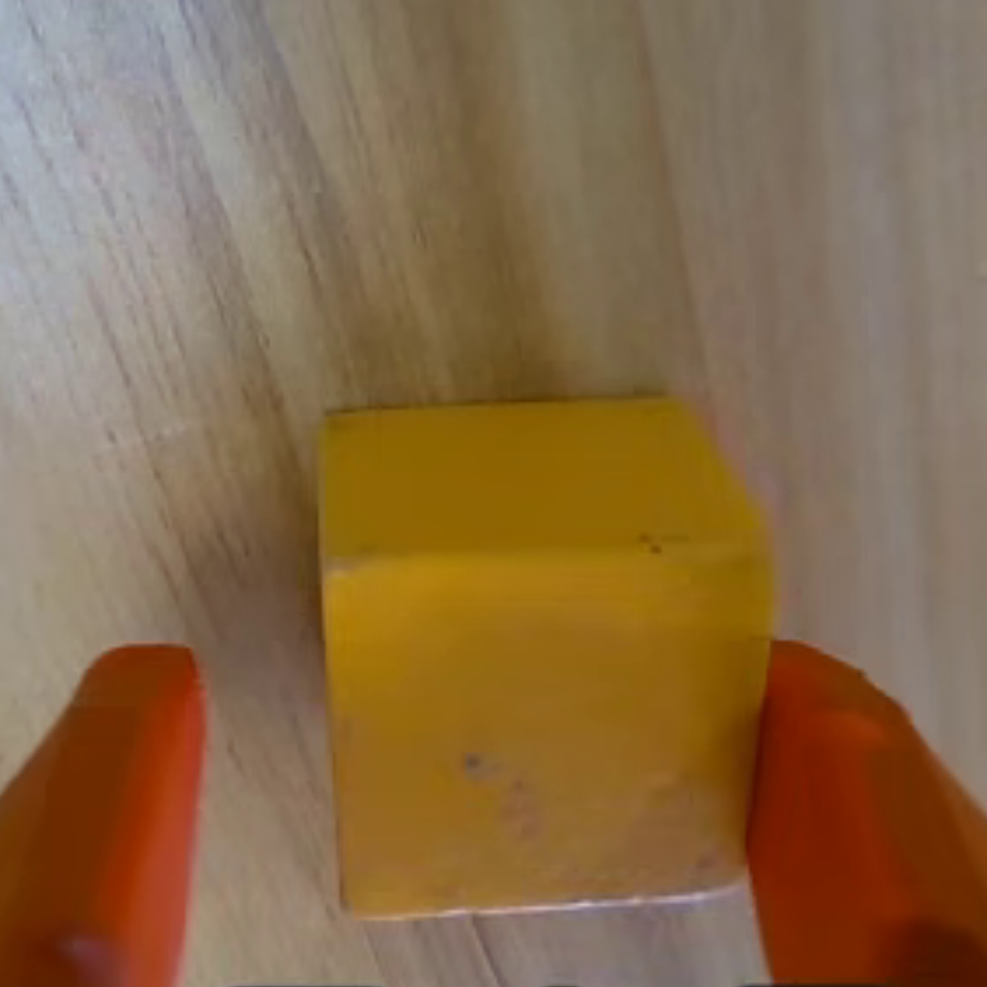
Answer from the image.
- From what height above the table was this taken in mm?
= 145
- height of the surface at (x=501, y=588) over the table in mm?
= 40
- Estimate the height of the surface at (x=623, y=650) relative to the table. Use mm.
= 40
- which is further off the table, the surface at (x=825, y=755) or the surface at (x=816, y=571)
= surface at (x=825, y=755)
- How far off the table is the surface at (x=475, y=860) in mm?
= 40
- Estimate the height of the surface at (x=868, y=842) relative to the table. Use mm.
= 59
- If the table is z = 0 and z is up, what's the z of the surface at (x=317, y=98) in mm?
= 0
